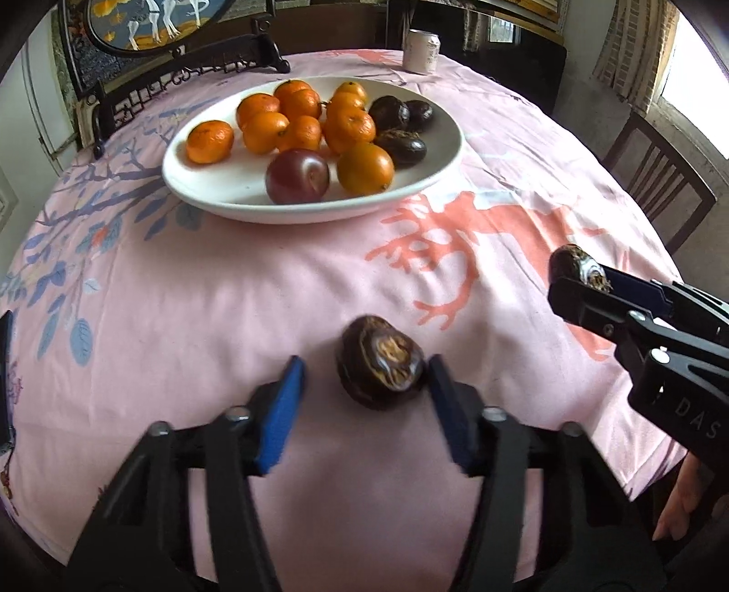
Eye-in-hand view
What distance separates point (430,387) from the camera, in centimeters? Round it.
11 cm

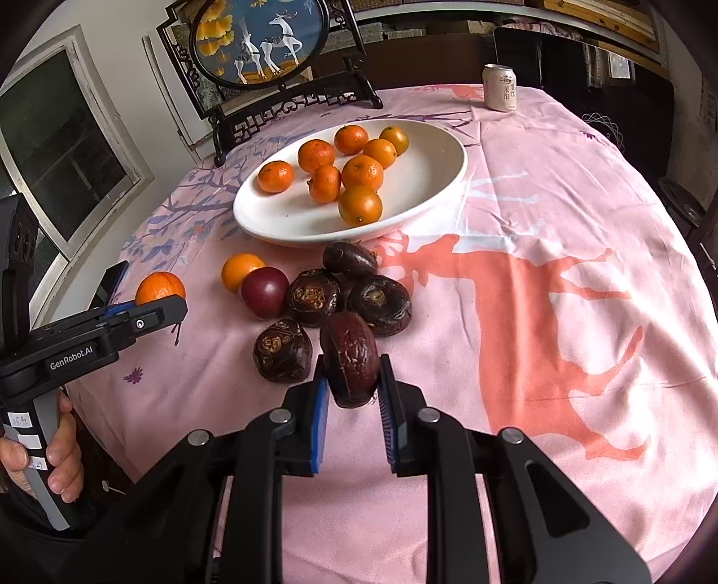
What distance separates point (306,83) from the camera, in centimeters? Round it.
48 cm

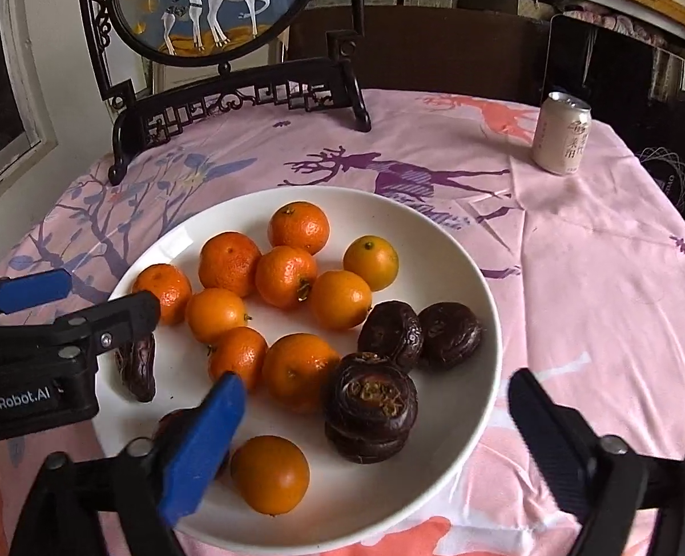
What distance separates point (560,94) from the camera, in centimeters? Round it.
32 cm

